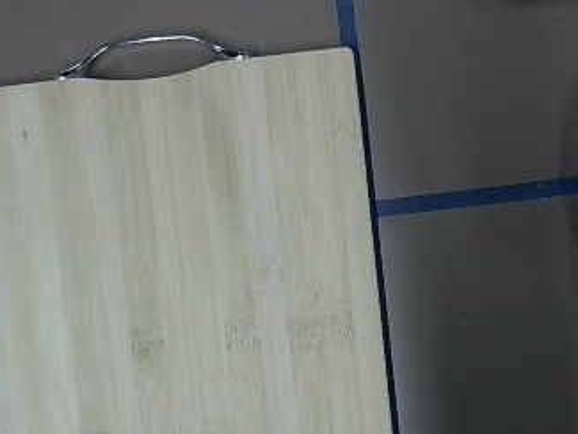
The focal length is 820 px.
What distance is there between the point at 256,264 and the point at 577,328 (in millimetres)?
194

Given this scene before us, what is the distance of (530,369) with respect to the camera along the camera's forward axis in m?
0.484

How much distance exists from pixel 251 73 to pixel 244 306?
135 mm

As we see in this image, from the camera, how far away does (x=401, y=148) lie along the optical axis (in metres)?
0.488

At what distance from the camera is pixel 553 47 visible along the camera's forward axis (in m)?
0.477

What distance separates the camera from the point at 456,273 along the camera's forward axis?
1.596ft

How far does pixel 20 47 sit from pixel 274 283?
0.208 m

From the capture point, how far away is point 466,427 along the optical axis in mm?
489

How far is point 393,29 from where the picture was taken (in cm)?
48.6

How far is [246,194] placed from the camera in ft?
1.581

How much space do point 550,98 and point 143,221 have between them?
0.248 m

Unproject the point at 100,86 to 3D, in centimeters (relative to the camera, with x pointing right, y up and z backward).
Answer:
(-10.8, 7.5, -48.8)

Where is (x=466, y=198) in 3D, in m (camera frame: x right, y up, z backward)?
(0.105, 0.011, -0.485)

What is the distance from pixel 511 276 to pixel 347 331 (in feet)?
0.338

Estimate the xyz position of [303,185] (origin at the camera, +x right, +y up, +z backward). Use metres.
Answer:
(0.008, 0.018, -0.479)

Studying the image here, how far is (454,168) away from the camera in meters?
0.485

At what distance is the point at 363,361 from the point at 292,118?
14.8 cm

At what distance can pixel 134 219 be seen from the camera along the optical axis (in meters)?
0.489
